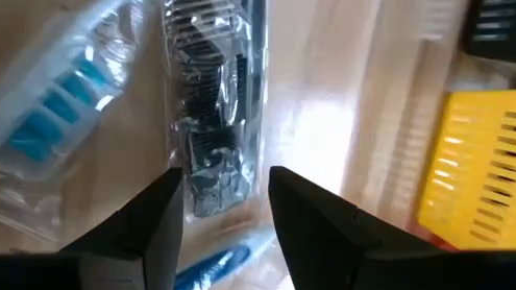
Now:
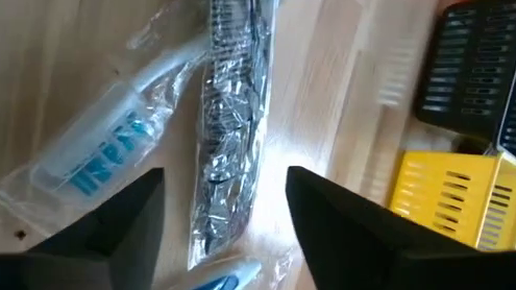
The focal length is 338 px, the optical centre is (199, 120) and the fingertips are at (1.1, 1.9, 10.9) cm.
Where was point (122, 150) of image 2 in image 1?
[71, 101]
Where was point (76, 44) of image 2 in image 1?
out of view
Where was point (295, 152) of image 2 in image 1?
[313, 98]
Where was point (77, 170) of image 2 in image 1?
[13, 130]
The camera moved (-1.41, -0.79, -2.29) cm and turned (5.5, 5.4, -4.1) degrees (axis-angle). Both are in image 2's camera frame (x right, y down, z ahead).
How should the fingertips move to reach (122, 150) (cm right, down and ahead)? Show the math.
In image 1: (71, 101)
Lens distortion: small
With the camera's turn undone = (71, 101) rotated by (-5.5, -5.4, 4.1) degrees = (34, 123)
Parallax in x = 34 - 122 = -88 px
Pixels from centre = 34 - 199 = -165 px
Depth = (focal length · move right - pixels from centre · move ahead) / parallax = (338 · (-1.41) - (-165) · (-2.29)) / (-88) = (-476.58 - 377.85) / (-88) = -854.43 / (-88) = 9.7 cm
Right of the camera = (x - centre x) · depth / focal length = (122 - 199) · 9.7 / 338 = -2.2 cm
Down from the camera = (y - centre y) · depth / focal length = (150 - 120) · 9.7 / 338 = 0.9 cm
Offset = (right, down, depth) - fingertips = (-2.2, 0.9, 9.7) - (1.1, 1.9, 10.9) = (-3.3, -1.0, -1.2) cm
Between the fingers? maybe
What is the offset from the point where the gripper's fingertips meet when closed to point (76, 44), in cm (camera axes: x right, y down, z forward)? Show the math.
In image 1: out of view, so can't triangulate
Estimated depth ≈ 9.7 cm
Right of the camera = (x - centre x) · depth / focal length = (76 - 199) · 9.7 / 338 = -3.5 cm
Down from the camera = (y - centre y) · depth / focal length = (44 - 120) · 9.7 / 338 = -2.2 cm
Offset = (right, down, depth) - fingertips = (-3.5, -2.2, 9.7) - (1.1, 1.9, 10.9) = (-4.6, -4.1, -1.2) cm
Between the fingers? no
